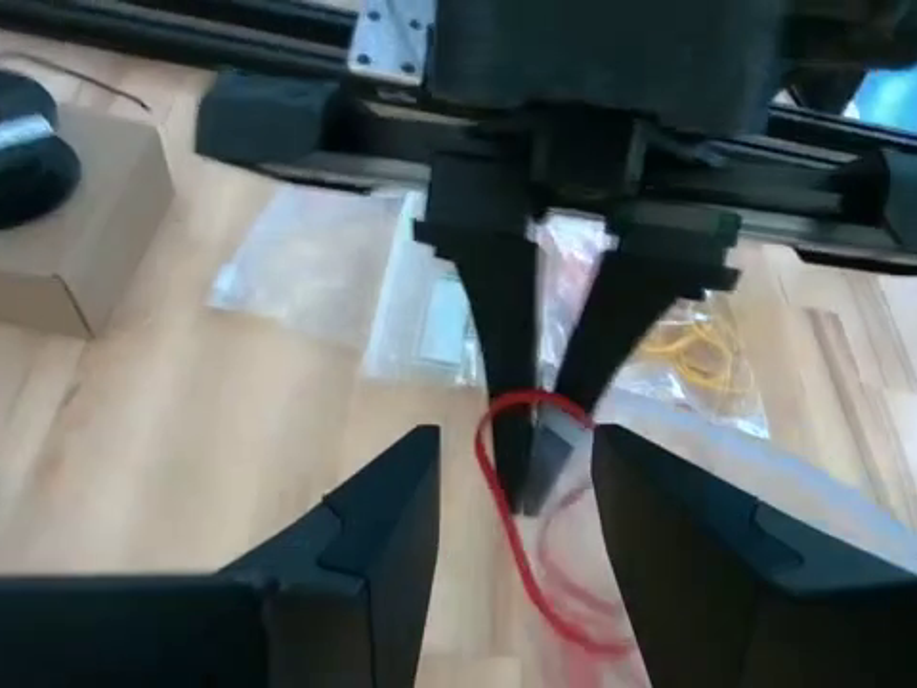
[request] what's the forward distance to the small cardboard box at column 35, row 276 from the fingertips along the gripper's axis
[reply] about 15.9 centimeters
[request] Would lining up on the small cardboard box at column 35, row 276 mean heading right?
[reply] nope
